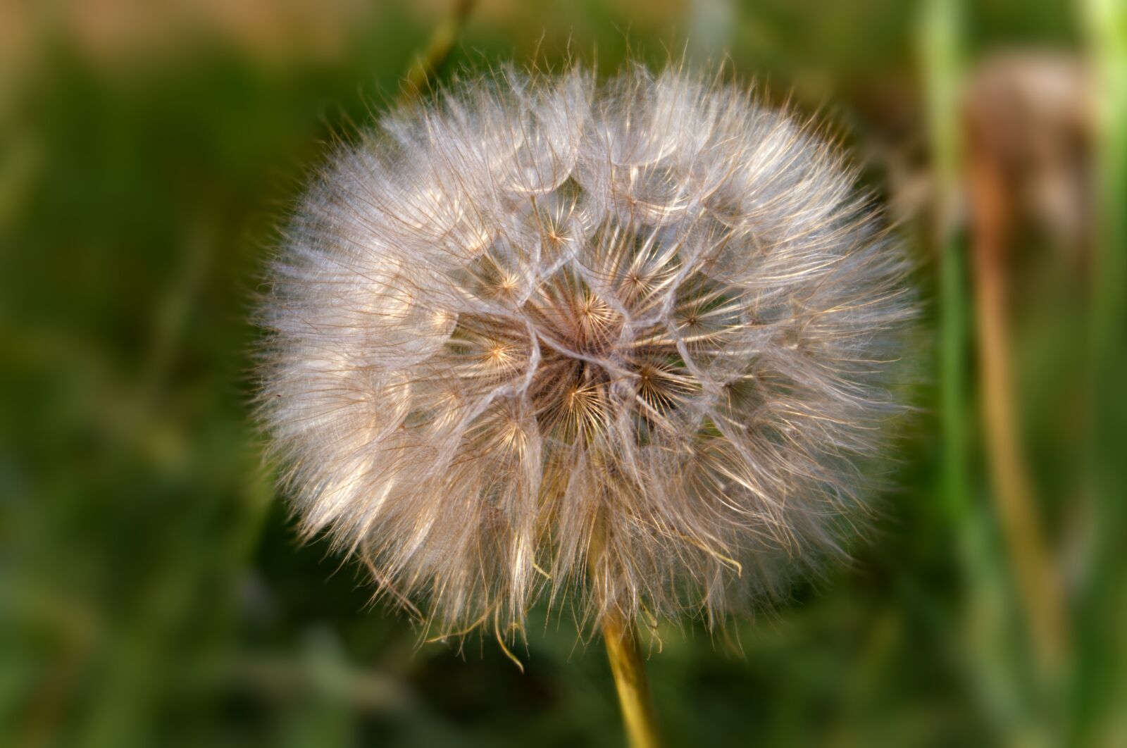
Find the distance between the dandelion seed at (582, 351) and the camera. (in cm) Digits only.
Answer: 10.5
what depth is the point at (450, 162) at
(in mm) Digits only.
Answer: 109
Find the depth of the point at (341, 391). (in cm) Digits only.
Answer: 10.7
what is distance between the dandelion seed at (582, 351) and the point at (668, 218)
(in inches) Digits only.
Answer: 0.5
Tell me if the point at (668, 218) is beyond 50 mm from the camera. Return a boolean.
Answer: True
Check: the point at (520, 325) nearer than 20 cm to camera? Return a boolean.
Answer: True
